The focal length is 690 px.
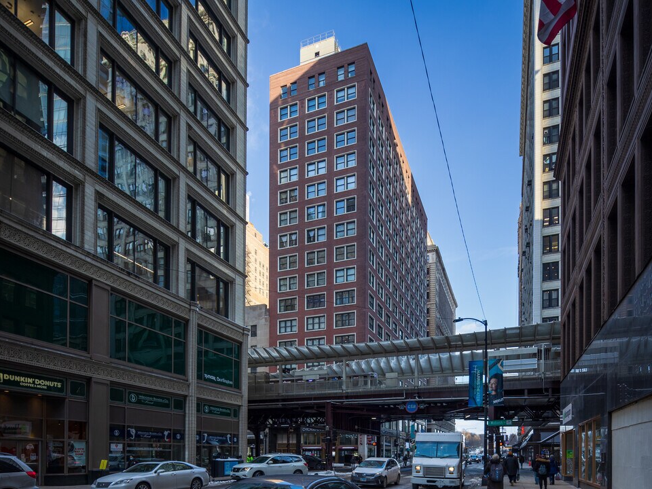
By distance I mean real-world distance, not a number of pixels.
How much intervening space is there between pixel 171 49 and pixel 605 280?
83.4 ft

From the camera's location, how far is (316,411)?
5984 cm

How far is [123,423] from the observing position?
30110 millimetres

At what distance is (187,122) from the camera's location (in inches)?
1507

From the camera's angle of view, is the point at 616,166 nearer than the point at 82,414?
Yes

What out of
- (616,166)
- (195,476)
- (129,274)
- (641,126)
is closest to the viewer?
(641,126)

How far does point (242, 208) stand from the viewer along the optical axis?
45.3 metres

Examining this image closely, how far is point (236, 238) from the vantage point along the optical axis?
145ft

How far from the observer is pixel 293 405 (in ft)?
182

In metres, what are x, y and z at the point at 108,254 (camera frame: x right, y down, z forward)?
(-9.53, 0.43, 29.95)

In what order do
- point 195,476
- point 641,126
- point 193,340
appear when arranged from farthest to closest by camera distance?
point 193,340, point 195,476, point 641,126

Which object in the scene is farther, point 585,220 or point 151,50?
point 151,50

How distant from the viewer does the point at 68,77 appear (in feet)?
91.1

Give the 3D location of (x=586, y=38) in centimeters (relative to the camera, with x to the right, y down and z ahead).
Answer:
(1069, -846, 2822)

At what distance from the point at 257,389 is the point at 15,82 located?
37266 millimetres

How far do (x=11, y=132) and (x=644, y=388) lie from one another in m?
21.5

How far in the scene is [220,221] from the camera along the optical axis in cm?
4267

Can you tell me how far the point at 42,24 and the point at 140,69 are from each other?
712cm

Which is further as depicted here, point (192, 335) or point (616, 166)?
point (192, 335)

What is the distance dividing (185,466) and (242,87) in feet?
92.7

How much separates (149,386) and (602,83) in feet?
76.3

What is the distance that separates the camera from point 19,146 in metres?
24.6

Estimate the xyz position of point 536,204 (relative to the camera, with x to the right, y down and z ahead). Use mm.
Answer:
(23147, -4450, 75664)
